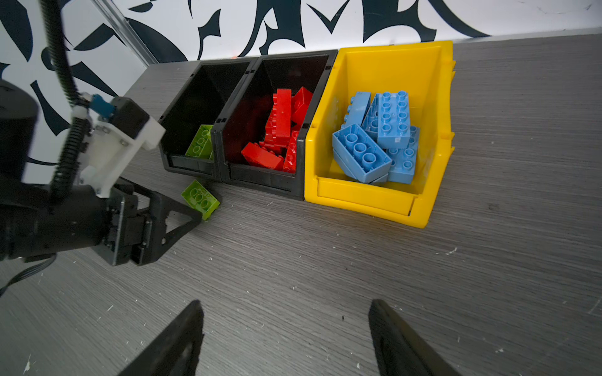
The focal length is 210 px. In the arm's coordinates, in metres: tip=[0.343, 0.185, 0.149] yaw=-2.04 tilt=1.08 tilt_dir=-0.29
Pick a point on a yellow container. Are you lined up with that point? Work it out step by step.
Yellow container: at (364, 195)
Going straight down, the gripper lands at: (331, 324)
Gap right in the picture ≈ 0.051 m
Gap up in the picture ≈ 0.096 m
Picture right, in the arm's axes = (cos(yaw), sin(yaw)) = (cos(-2.04), sin(-2.04)) = (-0.452, -0.892)
Picture up, in the arm's axes = (-sin(yaw), cos(yaw)) = (0.892, -0.452)
Move = gap right × picture right + gap up × picture up = 0.051 × (-0.452, -0.892) + 0.096 × (0.892, -0.452) = (0.063, -0.089) m
Goal = tip + move = (0.343, 0.185) + (0.063, -0.089) = (0.406, 0.096) m
Distance to move = √(0.063² + (-0.089)²) = 0.109 m
Lined up (within 0.02 m)? 0.109 ≥ 0.02, so no
